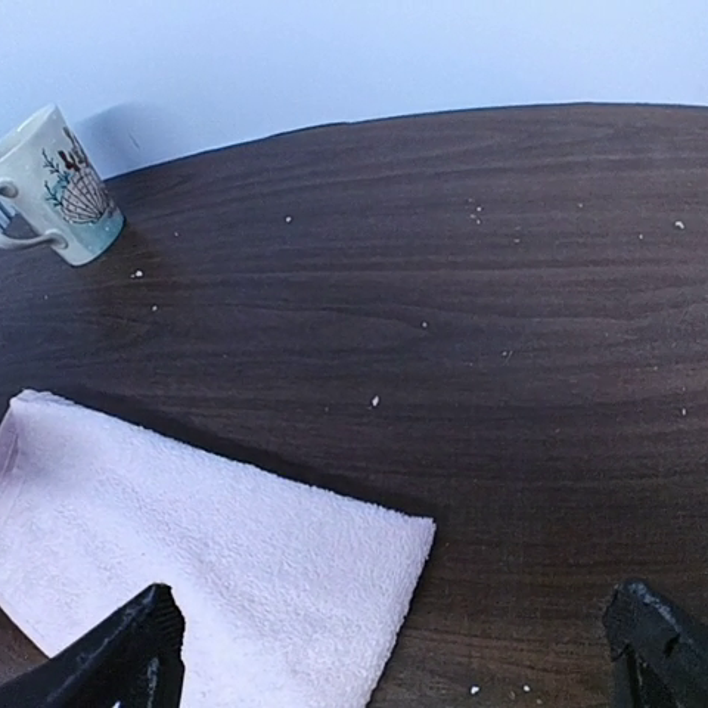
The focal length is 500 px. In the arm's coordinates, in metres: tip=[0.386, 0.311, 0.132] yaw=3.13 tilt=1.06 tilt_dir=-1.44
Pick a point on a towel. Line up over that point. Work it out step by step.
Towel: at (294, 575)
Going straight down, the gripper lands at: (465, 640)
Offset right in the picture ≈ -0.072 m
Offset up in the picture ≈ 0.030 m
Picture right, in the arm's axes = (cos(yaw), sin(yaw)) = (cos(3.13), sin(3.13)) = (-1.000, 0.012)
Picture up, in the arm's axes = (-sin(yaw), cos(yaw)) = (-0.012, -1.000)
Move = offset right × picture right + offset up × picture up = -0.072 × (-1.000, 0.012) + 0.030 × (-0.012, -1.000) = (0.072, -0.031) m
Target = tip + move = (0.386, 0.311) + (0.072, -0.031) = (0.458, 0.280) m
Length of the move = √(0.072² + (-0.031)²) = 0.078 m
Lined up already (within 0.02 m)? 0.078 ≥ 0.02, so no
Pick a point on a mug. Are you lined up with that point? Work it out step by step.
Mug: at (37, 168)
Going straight down, the gripper lands at: (465, 640)
Offset right in the picture ≈ -0.300 m
Offset up in the picture ≈ 0.308 m
Picture right, in the arm's axes = (cos(yaw), sin(yaw)) = (cos(3.13), sin(3.13)) = (-1.000, 0.012)
Picture up, in the arm's axes = (-sin(yaw), cos(yaw)) = (-0.012, -1.000)
Move = offset right × picture right + offset up × picture up = -0.300 × (-1.000, 0.012) + 0.308 × (-0.012, -1.000) = (0.296, -0.312) m
Target = tip + move = (0.386, 0.311) + (0.296, -0.312) = (0.682, -0.001) m
Length of the move = √(0.296² + (-0.312)²) = 0.430 m
Lined up (within 0.02 m)? 0.430 ≥ 0.02, so no
